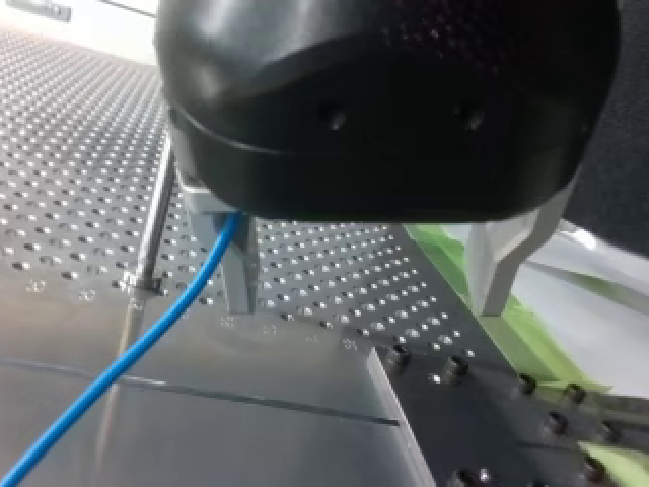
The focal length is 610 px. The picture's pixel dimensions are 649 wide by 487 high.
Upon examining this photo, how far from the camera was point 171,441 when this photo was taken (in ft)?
0.638

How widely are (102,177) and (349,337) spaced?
0.201 m

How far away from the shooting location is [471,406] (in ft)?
0.879

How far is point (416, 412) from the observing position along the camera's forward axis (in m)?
0.247

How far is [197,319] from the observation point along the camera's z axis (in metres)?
0.268

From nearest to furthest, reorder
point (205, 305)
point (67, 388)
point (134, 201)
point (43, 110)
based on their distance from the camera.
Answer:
1. point (67, 388)
2. point (205, 305)
3. point (134, 201)
4. point (43, 110)

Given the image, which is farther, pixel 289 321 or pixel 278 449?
pixel 289 321

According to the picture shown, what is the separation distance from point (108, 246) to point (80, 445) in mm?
143

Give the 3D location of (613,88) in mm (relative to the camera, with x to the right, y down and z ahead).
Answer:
(387, -208, 838)

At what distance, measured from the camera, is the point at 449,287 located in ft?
1.335

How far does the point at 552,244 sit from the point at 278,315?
19.91 inches

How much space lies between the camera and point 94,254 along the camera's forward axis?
0.295 meters

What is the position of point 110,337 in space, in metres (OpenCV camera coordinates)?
(-0.082, 0.036, 0.236)

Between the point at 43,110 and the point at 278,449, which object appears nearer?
the point at 278,449

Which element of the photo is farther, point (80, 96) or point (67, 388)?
point (80, 96)

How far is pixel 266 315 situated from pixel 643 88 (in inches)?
27.84

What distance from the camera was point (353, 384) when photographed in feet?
0.849

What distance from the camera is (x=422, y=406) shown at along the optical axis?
0.253 metres

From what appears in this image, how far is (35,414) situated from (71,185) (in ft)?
0.682

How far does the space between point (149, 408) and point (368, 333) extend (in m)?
0.131

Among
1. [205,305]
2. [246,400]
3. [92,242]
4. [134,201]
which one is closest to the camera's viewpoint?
[246,400]

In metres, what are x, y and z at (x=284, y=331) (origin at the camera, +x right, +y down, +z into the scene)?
(-0.018, 0.041, 0.282)

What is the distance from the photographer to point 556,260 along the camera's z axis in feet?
1.970
